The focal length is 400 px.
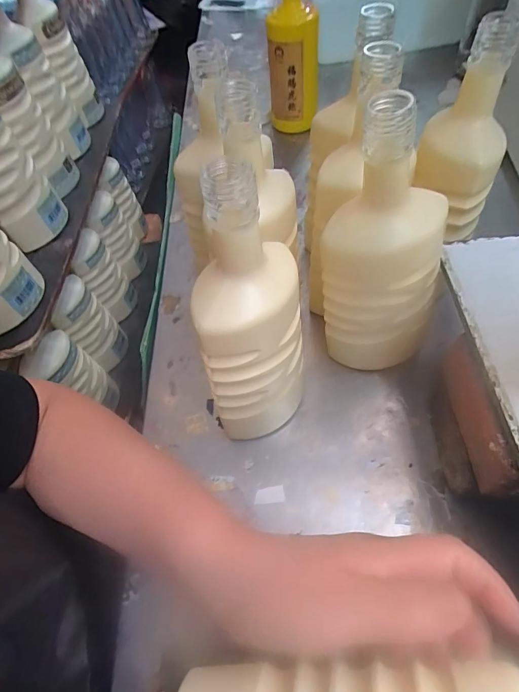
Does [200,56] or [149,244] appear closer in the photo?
[200,56]

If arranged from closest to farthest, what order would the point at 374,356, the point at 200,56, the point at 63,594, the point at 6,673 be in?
1. the point at 6,673
2. the point at 63,594
3. the point at 200,56
4. the point at 374,356

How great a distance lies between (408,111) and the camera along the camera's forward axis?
225mm

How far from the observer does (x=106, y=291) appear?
725 mm

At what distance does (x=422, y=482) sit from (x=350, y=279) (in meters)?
0.194

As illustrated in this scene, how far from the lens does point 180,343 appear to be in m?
0.462

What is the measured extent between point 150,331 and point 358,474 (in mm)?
274

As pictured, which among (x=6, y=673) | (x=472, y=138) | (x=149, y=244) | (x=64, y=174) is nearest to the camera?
(x=6, y=673)

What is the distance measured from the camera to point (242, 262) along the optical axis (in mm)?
246

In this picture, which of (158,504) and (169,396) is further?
(169,396)

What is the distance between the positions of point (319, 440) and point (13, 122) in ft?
1.742

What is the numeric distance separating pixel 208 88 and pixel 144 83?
0.930 meters

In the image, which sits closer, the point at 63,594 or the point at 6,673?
the point at 6,673

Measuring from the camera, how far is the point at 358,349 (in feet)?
1.292

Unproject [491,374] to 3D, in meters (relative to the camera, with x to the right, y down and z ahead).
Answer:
(0.163, 0.020, 0.278)

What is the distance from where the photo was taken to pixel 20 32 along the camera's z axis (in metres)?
0.507

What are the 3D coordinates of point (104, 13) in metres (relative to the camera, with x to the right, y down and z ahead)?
(-0.305, -0.655, 0.782)

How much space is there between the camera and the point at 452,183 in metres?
0.344

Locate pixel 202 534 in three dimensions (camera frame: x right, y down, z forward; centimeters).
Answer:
(-3.2, 10.5, 22.1)

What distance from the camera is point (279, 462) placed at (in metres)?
0.375

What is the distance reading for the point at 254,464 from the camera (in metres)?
0.375

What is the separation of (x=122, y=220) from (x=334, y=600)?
2.515 feet

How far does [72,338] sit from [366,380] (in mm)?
456
